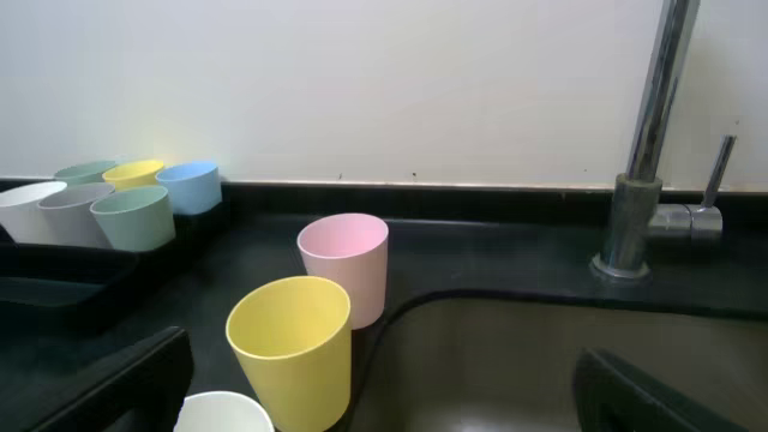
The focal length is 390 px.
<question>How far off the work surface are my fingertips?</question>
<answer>0.169 m</answer>
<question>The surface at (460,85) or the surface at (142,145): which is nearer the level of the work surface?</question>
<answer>the surface at (142,145)</answer>
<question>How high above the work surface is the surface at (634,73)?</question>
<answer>0.167 m</answer>
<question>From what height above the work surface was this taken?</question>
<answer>0.246 m</answer>
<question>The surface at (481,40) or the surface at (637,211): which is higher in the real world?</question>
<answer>the surface at (481,40)</answer>
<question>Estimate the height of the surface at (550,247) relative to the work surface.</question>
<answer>0.000 m</answer>
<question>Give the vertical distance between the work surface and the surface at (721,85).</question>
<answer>0.151 m</answer>
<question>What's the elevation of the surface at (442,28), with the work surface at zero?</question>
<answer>0.221 m</answer>
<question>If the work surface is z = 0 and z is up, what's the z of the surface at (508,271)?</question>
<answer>0.000 m</answer>
